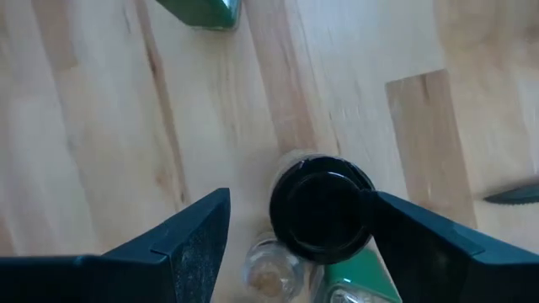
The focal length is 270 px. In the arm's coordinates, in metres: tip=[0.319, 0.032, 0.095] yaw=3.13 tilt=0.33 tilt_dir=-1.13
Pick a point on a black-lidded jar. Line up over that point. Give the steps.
Black-lidded jar: at (322, 216)
Going straight down, the gripper lands at: (301, 197)
Gap right in the image: about 0.009 m
Gap up in the image: about -0.008 m
Image right, in the arm's axes = (cos(yaw), sin(yaw)) = (cos(3.13), sin(3.13)) = (-1.000, 0.012)
Image up, in the arm's axes = (-sin(yaw), cos(yaw)) = (-0.012, -1.000)
Move = gap right * image right + gap up * image up = 0.009 * (-1.000, 0.012) + (-0.008) * (-0.012, -1.000) = (-0.009, 0.008) m
Goal = tip + move = (0.319, 0.032) + (-0.009, 0.008) = (0.310, 0.040) m
Distance to move = sqrt((-0.009)^2 + 0.008^2) = 0.012 m
Lined up already (within 0.02 m)? 0.012 < 0.02, so yes
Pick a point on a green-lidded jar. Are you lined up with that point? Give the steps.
Green-lidded jar: at (354, 282)
Going straight down, the gripper lands at: (301, 197)
Gap right in the image: about 0.027 m
Gap up in the image: about -0.054 m
Image right, in the arm's axes = (cos(yaw), sin(yaw)) = (cos(3.13), sin(3.13)) = (-1.000, 0.012)
Image up, in the arm's axes = (-sin(yaw), cos(yaw)) = (-0.012, -1.000)
Move = gap right * image right + gap up * image up = 0.027 * (-1.000, 0.012) + (-0.054) * (-0.012, -1.000) = (-0.026, 0.054) m
Goal = tip + move = (0.319, 0.032) + (-0.026, 0.054) = (0.293, 0.086) m
Distance to move = sqrt((-0.026)^2 + 0.054^2) = 0.060 m
Lined up (within 0.02 m)? 0.060 >= 0.02, so no
